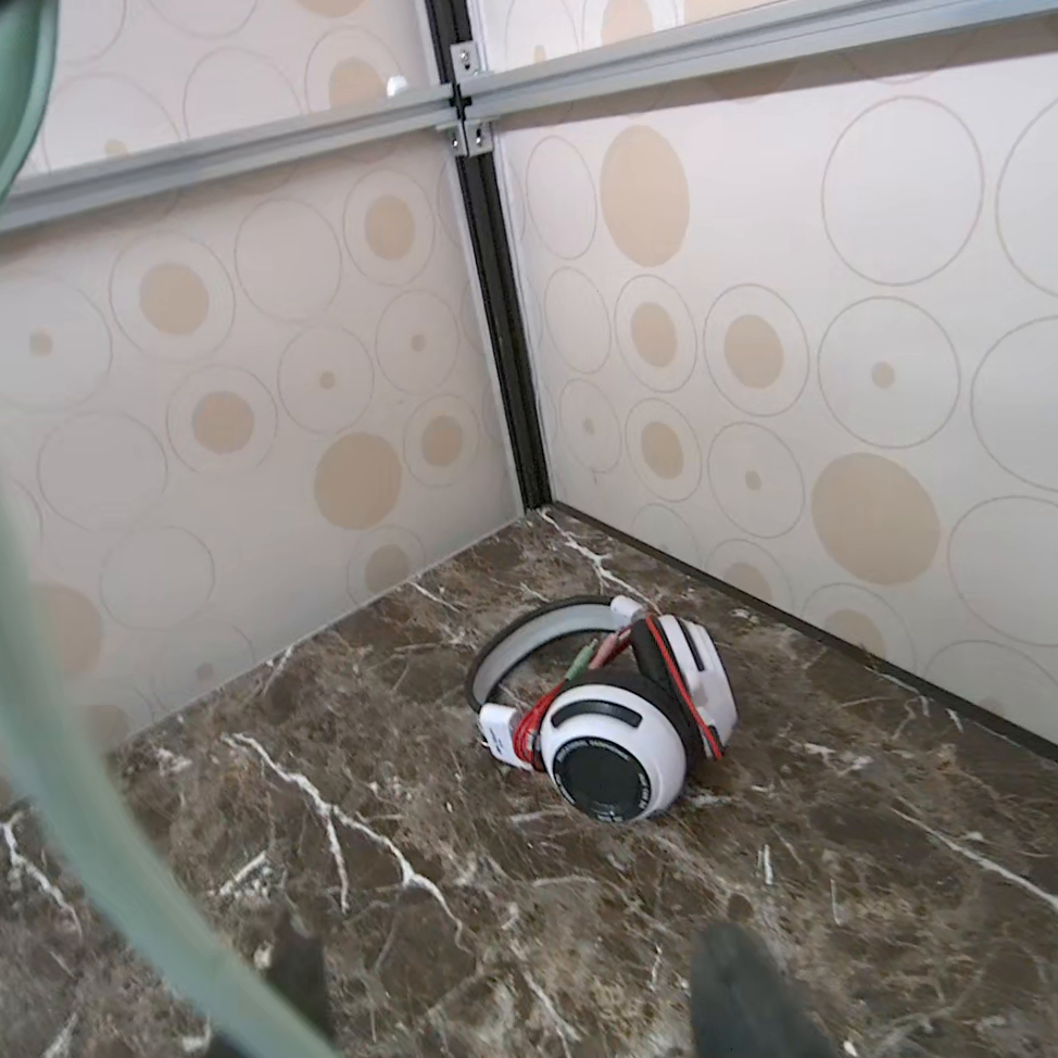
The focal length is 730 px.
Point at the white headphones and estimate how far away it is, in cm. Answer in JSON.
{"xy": [620, 731], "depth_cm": 45.7}
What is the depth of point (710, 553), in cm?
74.2
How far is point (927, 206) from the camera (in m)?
0.448
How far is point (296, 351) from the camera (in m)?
0.729
